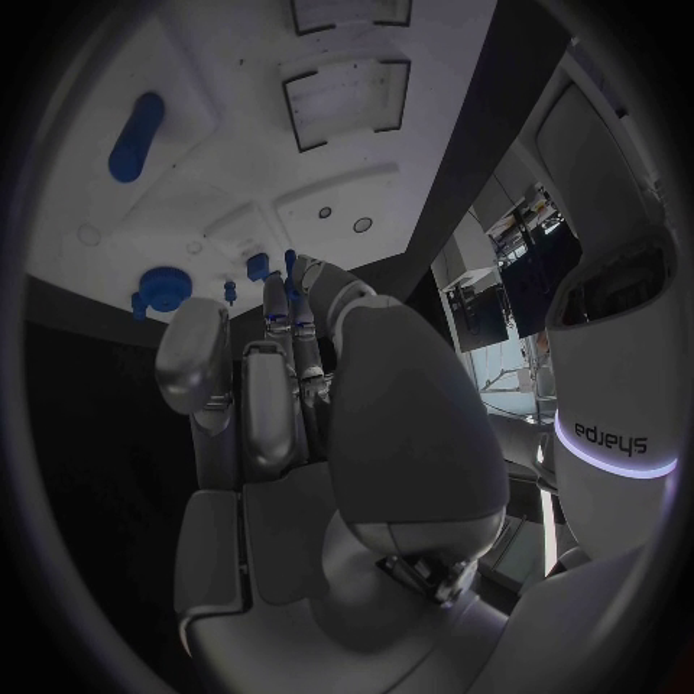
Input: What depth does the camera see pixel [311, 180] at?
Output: 13.3 cm
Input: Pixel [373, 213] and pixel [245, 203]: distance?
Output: 12.7 cm
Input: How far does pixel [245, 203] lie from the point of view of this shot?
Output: 12.7 cm
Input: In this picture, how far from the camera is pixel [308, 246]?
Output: 20.4 cm
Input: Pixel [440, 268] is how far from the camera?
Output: 151.5 cm
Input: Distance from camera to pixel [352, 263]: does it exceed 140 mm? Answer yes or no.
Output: yes
